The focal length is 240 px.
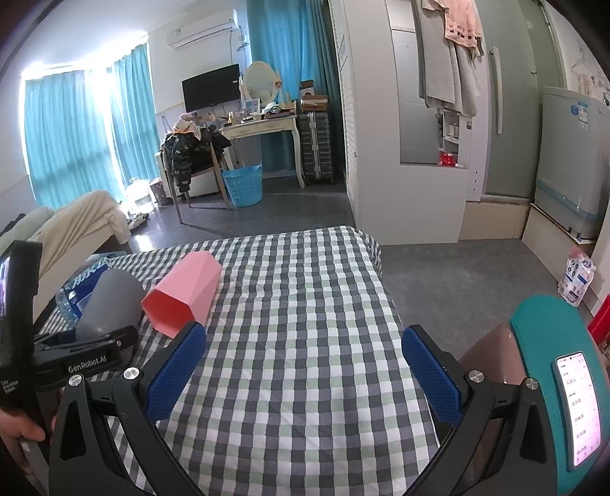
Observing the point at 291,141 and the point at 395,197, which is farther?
the point at 291,141

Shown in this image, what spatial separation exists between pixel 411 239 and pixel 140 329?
4.098ft

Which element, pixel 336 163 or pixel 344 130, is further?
pixel 336 163

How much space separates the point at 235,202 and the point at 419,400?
2.007 meters

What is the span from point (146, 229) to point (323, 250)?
2222 millimetres

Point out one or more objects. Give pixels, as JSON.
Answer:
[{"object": "phone", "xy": [580, 408]}]

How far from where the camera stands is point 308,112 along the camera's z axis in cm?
185.0

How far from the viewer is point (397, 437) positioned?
0.117 meters

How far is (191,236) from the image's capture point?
5.293ft

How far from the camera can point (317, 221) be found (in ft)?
5.153

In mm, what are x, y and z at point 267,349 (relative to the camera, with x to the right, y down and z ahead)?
(-34, 84, 198)

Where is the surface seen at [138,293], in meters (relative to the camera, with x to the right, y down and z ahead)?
(-0.199, 0.045, 0.229)

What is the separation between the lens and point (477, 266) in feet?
3.278

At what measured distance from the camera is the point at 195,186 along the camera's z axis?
7.597 ft

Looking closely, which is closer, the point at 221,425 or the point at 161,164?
the point at 221,425

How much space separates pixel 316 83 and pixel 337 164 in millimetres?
930

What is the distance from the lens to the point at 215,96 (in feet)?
6.662

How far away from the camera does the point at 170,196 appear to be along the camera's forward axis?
241.2 centimetres
